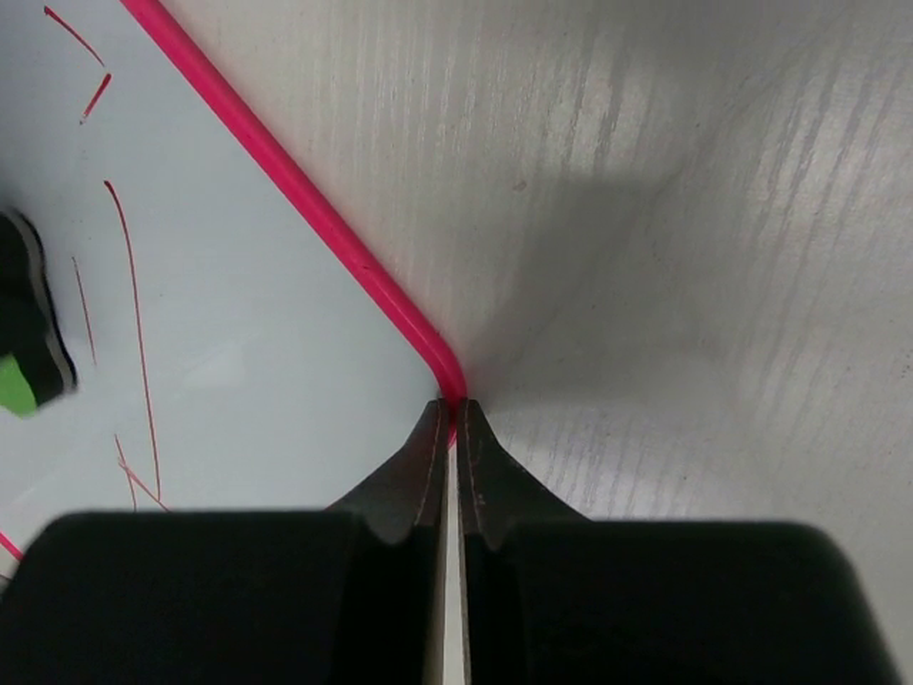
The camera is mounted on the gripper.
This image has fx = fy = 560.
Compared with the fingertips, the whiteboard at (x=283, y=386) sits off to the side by 0.05 meters to the left.
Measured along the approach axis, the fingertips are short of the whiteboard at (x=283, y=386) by 0.02 meters.
